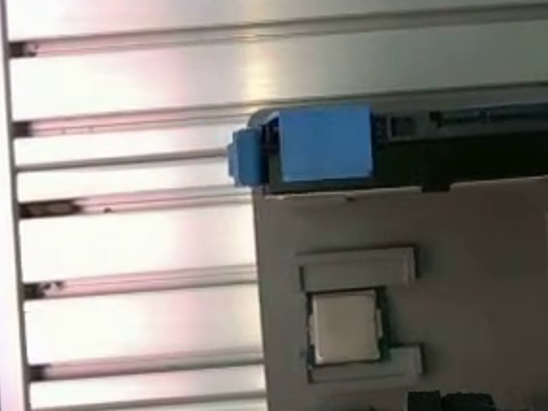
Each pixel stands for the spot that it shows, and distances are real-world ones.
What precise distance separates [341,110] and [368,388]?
0.609ft

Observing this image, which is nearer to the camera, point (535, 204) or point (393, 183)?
point (393, 183)

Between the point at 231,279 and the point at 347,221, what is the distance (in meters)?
0.064

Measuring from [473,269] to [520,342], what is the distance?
0.042 meters

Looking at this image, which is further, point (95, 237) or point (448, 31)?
point (95, 237)

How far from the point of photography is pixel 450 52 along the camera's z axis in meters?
0.367

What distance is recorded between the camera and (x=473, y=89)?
1.202 ft

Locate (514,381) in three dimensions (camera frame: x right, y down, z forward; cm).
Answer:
(11.6, 8.5, 36.3)

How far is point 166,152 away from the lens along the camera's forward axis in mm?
390

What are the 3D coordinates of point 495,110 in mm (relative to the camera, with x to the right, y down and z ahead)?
(65, -28, 217)

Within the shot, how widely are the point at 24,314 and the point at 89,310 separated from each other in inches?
1.33

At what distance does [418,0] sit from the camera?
36.8cm

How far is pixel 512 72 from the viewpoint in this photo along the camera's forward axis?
1.191ft

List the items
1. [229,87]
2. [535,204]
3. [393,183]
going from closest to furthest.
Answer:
[393,183] < [535,204] < [229,87]

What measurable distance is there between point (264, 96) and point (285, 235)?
69mm

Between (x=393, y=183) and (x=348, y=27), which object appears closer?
(x=393, y=183)

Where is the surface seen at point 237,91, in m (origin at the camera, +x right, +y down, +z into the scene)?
(-0.017, -0.057, 0.383)

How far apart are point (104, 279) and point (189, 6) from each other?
0.465ft

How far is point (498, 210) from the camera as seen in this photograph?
359 millimetres

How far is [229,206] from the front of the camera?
386 millimetres

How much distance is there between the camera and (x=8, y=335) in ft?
1.322

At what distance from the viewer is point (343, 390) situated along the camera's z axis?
364 mm

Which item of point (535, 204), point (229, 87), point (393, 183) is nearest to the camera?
point (393, 183)
